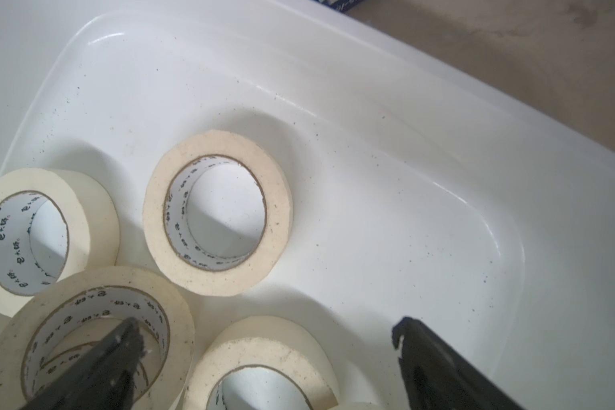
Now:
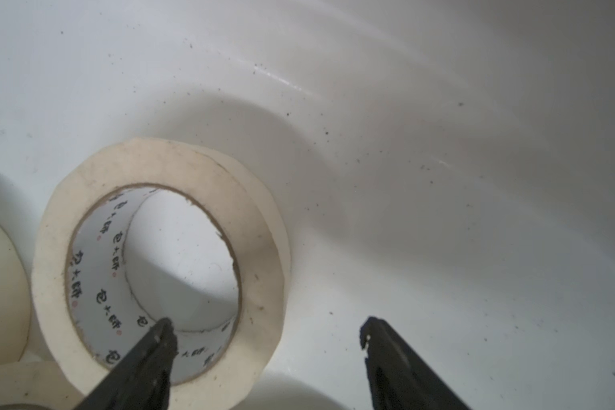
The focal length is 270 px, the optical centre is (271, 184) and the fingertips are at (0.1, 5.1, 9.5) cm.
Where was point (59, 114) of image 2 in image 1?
[151, 118]
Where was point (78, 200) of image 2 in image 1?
[175, 163]
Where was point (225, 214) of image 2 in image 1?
[260, 172]
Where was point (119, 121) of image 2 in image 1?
[190, 123]
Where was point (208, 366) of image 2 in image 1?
[245, 259]
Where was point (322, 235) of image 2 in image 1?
[313, 196]
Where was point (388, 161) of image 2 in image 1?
[353, 152]
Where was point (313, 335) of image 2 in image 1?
[305, 259]
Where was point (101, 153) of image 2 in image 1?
[191, 137]
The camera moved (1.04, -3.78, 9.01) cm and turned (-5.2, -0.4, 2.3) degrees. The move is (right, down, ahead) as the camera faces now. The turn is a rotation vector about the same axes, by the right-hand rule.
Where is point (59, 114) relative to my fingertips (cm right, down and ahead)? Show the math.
Same point in image 1: (151, 118)
Lens distortion: small
With the camera's turn undone = (151, 118) rotated by (5.2, 0.4, -2.3) degrees = (147, 97)
Disparity in x = 147 - 59 = 88 px
Pixels from centre = 147 - 271 = -124 px
Depth = (focal length × move right - pixels from centre × move ahead) / disparity = (270 × 1.04 - (-124) × 9.01) / 88 = (280.8 - (-1117.24)) / 88 = 1398.04 / 88 = 15.9 cm
Right of the camera ≈ -12.5 cm
Down from the camera ≈ -3.9 cm
Offset = (right, down, depth) - fingertips = (-12.5, -3.9, 15.9) - (0.1, 5.1, 9.5) = (-12.6, -9.0, 6.4) cm
Is that point where the fingertips would close? no
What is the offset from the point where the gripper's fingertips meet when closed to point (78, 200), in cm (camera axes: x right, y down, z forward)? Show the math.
Same point in image 1: (175, 163)
Lens distortion: small
With the camera's turn undone = (175, 163) rotated by (5.2, 0.4, -2.3) degrees = (175, 142)
Disparity in x = 175 - 78 = 97 px
Pixels from centre = 175 - 271 = -96 px
Depth = (focal length × move right - pixels from centre × move ahead) / disparity = (270 × 1.04 - (-96) × 9.01) / 97 = (280.8 - (-864.96)) / 97 = 1145.76 / 97 = 11.8 cm
Right of the camera = (x - centre x) × depth / focal length = (78 - 271) × 11.8 / 270 = -8.4 cm
Down from the camera = (y - centre y) × depth / focal length = (200 - 184) × 11.8 / 270 = 0.7 cm
Offset = (right, down, depth) - fingertips = (-8.4, 0.7, 11.8) - (0.1, 5.1, 9.5) = (-8.5, -4.4, 2.3) cm
Is that point where the fingertips would close? no
